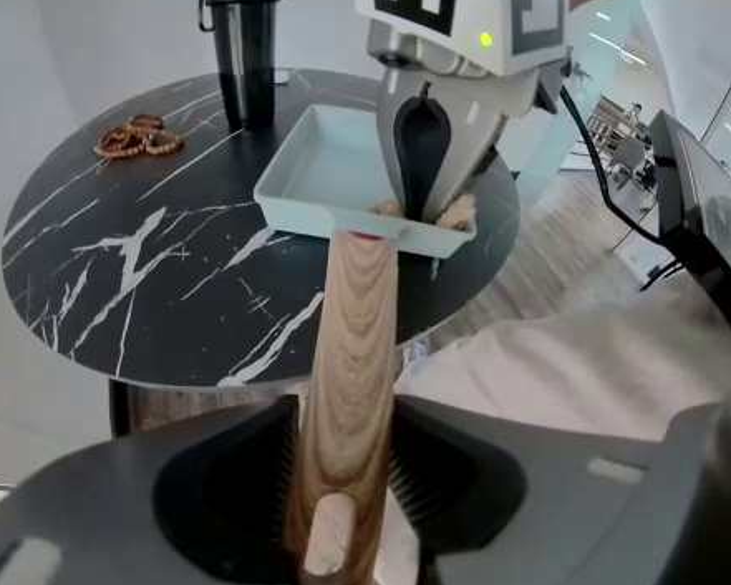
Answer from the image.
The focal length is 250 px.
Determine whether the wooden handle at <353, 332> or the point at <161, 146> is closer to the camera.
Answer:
the wooden handle at <353, 332>
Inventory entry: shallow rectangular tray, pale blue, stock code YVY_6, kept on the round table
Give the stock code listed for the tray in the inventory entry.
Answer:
The tray's stock code is YVY_6.
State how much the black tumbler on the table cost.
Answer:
The photo can't show what the tumbler cost, so I can't tell.
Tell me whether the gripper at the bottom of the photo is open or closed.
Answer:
Closed on an object
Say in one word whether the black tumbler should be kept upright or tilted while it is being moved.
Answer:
Upright
